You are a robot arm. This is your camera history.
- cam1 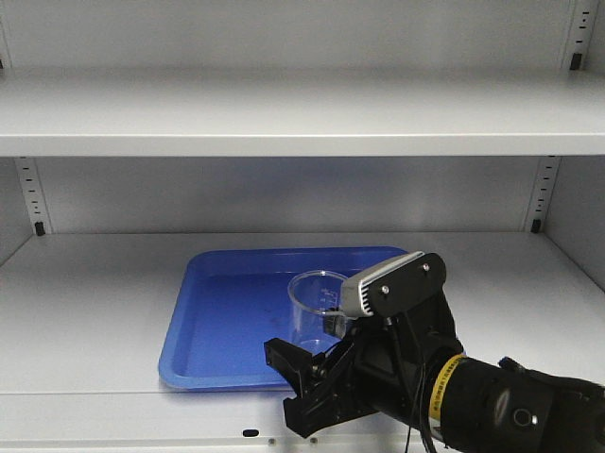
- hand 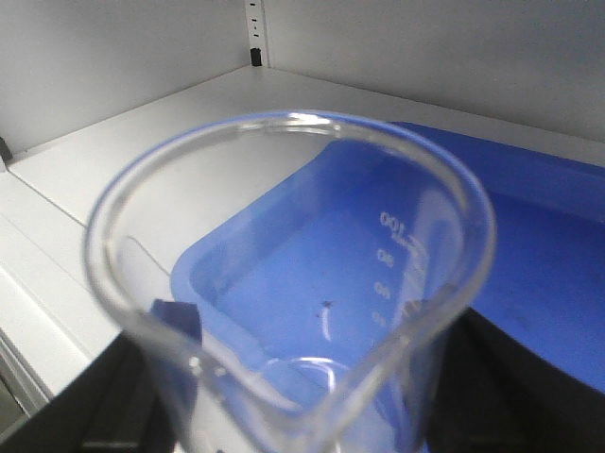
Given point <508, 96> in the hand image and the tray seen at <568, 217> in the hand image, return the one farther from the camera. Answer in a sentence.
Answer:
Point <508, 96> in the hand image is the more distant one.
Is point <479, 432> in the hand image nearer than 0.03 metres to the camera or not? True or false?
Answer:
False
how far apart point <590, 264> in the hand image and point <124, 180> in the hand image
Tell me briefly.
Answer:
Close to 0.362 metres.
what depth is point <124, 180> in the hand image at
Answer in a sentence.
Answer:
The camera is 0.413 metres from point <124, 180> in the hand image.
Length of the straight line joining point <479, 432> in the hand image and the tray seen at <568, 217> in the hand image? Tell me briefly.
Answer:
Somewhere around 0.312 metres.
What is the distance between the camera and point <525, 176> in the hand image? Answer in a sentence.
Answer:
I'd say 0.350 metres.
